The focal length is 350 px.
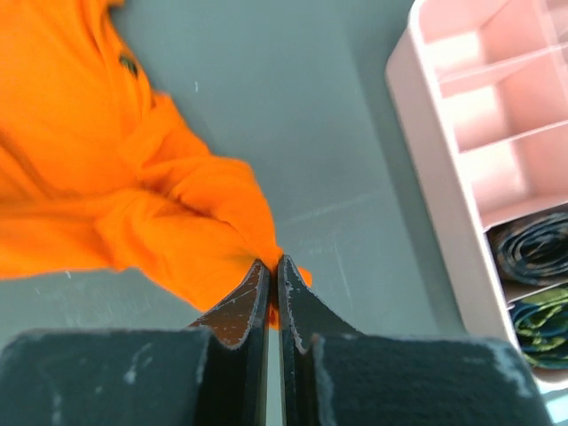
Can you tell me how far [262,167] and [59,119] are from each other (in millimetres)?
186

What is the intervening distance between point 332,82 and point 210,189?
186mm

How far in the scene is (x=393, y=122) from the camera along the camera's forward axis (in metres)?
0.333

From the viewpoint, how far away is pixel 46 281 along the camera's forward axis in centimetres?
30.8

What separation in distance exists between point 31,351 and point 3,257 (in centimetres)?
31.0

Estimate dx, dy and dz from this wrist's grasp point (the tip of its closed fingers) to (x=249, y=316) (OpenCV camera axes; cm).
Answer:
(-0.5, 0.4, -6.4)

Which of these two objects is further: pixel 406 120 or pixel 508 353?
pixel 406 120

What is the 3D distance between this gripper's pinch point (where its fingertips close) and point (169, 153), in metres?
0.190

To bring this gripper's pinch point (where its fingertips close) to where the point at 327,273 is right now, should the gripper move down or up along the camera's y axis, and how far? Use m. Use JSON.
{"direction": "down", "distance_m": 0.034}

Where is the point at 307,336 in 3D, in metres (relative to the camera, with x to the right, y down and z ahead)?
(0.005, 0.025, 0.071)

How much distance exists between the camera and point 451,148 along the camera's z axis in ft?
0.824

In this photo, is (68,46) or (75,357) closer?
(75,357)

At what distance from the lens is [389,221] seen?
32.9 cm

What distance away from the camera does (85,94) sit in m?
0.312

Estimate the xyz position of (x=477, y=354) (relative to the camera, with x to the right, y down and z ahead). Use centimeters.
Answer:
(1.9, 1.3, 3.3)

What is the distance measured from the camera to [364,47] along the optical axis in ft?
1.101

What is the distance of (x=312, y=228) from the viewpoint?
0.325 m

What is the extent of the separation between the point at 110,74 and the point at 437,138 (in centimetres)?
28.6

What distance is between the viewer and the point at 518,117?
0.327m

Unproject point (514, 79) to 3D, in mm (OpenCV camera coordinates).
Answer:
(214, -127, 319)

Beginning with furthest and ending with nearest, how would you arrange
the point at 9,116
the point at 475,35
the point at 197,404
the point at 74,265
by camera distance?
the point at 475,35, the point at 9,116, the point at 74,265, the point at 197,404

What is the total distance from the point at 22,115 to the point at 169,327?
0.231 meters

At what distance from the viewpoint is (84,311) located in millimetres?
309

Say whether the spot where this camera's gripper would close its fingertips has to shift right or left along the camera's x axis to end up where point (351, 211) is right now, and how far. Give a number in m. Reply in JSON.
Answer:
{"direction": "right", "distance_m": 0.068}

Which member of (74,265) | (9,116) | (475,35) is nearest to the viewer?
(74,265)

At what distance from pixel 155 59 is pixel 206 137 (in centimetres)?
8.7

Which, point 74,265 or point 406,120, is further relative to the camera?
point 406,120
